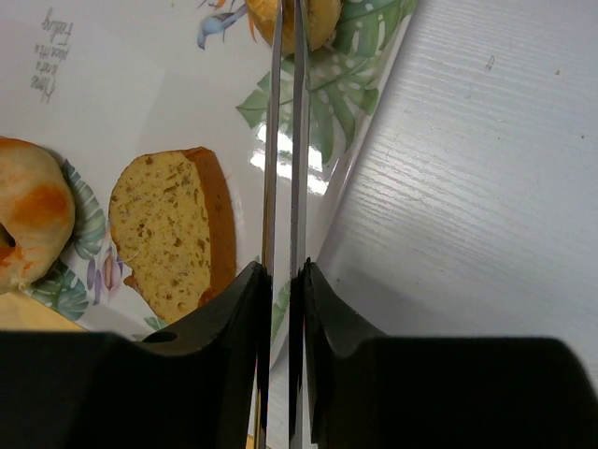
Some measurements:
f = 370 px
Operator: Does the point at (117,331) lie farther from the camera than the point at (371,119)?
Robot: yep
Operator: Any idea how far the point at (371,119) is from the point at (117,331)?
Robot: 21.8 cm
Operator: Does the gap between the lens and the point at (486,75) exceed 10 cm?
Robot: yep
Operator: Where along the depth axis is the point at (310,123), counting from the camera?
Robot: 21.0 cm
